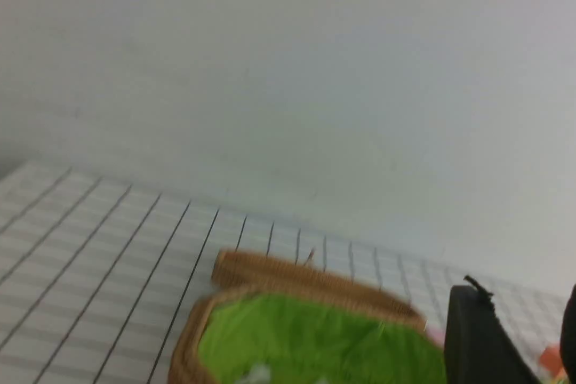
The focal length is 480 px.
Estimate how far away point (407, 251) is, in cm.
86.1
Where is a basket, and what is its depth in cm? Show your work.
Location: (243, 267)
Opposite edges: (215, 263), (410, 305)
Apparent size = √((410 − 215)² + (305 − 263)²) = 199 px
Real size ≈ 25.2 cm
Distance from the camera = focal length × real size / apparent size = 480 × 25.2 / 199 = 60.8 cm
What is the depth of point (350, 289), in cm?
61.8
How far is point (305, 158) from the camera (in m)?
0.761
